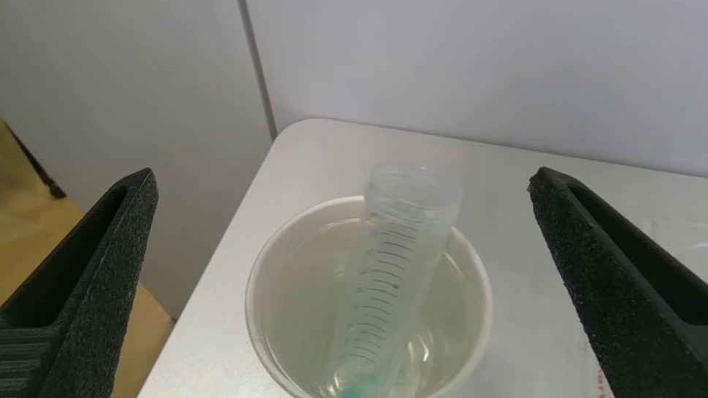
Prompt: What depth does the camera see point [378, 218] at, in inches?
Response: 7.5 in

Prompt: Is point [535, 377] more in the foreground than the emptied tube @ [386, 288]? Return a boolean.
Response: false

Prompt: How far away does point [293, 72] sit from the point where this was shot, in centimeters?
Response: 33.1 cm

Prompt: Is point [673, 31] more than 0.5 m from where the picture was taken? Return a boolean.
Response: false

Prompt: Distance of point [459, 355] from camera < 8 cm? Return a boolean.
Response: false

